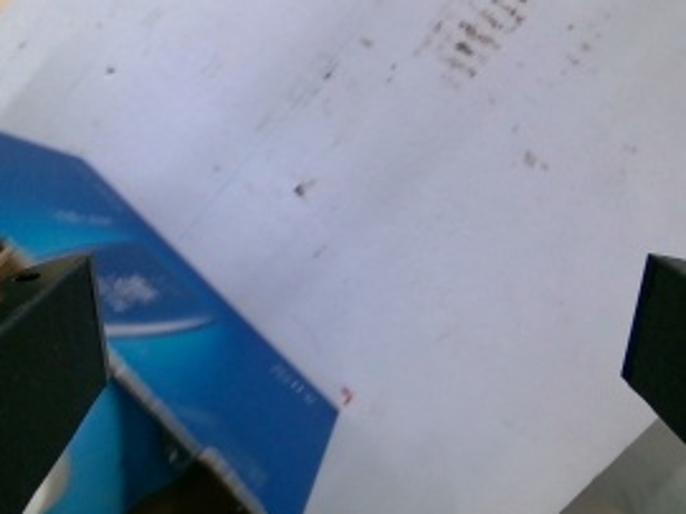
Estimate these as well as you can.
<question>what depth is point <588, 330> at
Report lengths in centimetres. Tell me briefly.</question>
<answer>Along the camera's viewing axis, point <588, 330> is 34.6 centimetres out.</answer>
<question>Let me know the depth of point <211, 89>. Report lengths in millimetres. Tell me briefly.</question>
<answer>Point <211, 89> lies at roughly 361 millimetres from the camera.</answer>
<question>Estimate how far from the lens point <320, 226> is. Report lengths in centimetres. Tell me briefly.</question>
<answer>Point <320, 226> has a depth from the camera of 35.7 centimetres.</answer>
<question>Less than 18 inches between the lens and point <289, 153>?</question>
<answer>Yes</answer>
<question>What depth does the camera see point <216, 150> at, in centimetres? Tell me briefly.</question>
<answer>The z-distance from the camera to point <216, 150> is 36.1 centimetres.</answer>
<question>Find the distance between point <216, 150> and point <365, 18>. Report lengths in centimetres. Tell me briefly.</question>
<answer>Measured point to point, point <216, 150> and point <365, 18> are 12.8 centimetres apart.</answer>
